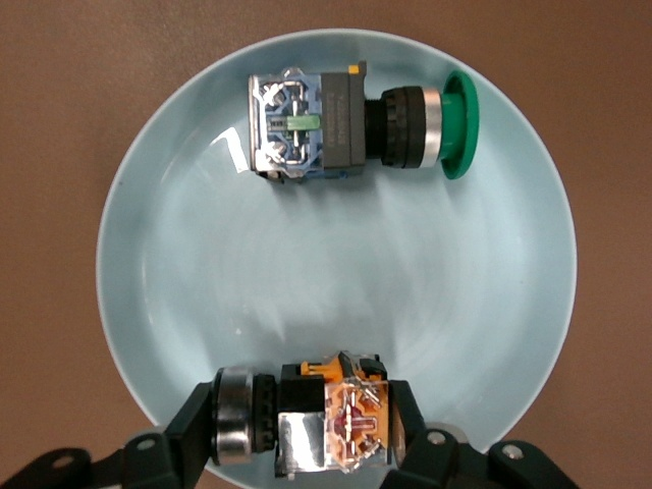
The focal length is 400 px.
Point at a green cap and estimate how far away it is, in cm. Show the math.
Pixel: (460, 111)
Edge pixels: (458, 178), (461, 72)
Size in the image = √((461 − 458)² + (178 − 72)²) = 106 px
True size ≈ 3.6 cm
Depth = focal length × true size ÷ size in the image = 400 × 3.6 ÷ 106 = 13.6 cm
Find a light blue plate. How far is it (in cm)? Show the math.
Pixel: (227, 267)
Edge pixels: (104, 215), (575, 252)
Size in the image = √((575 − 104)² + (252 − 215)²) = 472 px
True size ≈ 18.0 cm
Depth = focal length × true size ÷ size in the image = 400 × 18.0 ÷ 472 = 15.3 cm
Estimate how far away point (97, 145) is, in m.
0.160
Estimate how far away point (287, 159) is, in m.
0.136
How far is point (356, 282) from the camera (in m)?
0.170
